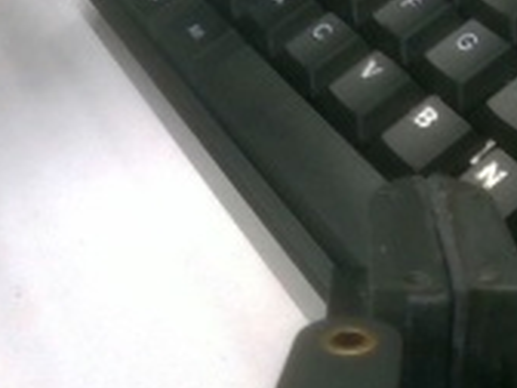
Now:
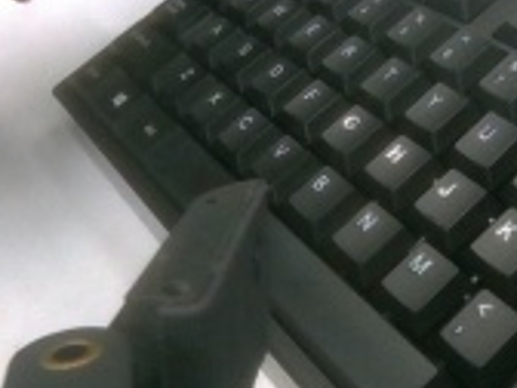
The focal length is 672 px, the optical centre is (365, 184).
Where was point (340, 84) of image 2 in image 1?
out of view
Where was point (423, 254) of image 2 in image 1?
out of view
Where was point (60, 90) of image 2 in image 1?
out of view
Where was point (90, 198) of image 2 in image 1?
[113, 108]
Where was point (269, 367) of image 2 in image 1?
hidden
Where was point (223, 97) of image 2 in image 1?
out of view
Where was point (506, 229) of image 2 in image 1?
out of view
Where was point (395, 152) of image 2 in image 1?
out of view
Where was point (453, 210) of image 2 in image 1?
out of view
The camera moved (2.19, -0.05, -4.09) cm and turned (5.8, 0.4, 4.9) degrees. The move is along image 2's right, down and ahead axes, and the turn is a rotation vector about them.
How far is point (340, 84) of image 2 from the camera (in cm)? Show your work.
Same point in image 1: out of view, so can't triangulate
Depth ≈ 19.8 cm
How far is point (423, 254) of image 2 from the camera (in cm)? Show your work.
Same point in image 1: out of view, so can't triangulate
Depth ≈ 15.3 cm
